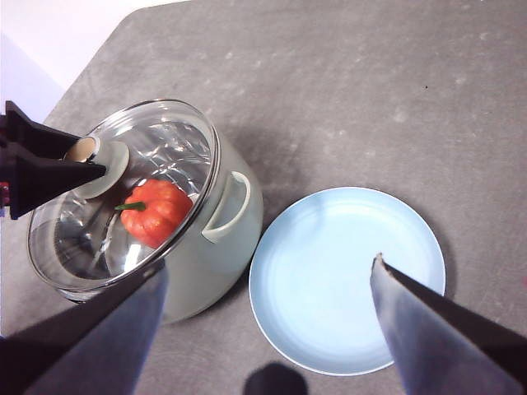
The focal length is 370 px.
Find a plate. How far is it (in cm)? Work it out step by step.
Position in the image: (311, 300)
Edge pixels: (285, 355), (400, 200)
Size in the image = sqrt((400 - 285)^2 + (355 - 200)^2) = 193 px
Actual size ≈ 19.8 cm
Distance from the camera = focal length * actual size / size in the image = 370 * 19.8 / 193 = 38.0 cm
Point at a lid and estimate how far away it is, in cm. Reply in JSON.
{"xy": [83, 250], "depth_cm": 43.6}
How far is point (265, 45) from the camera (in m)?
0.677
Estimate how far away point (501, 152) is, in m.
0.405
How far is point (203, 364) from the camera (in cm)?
41.3
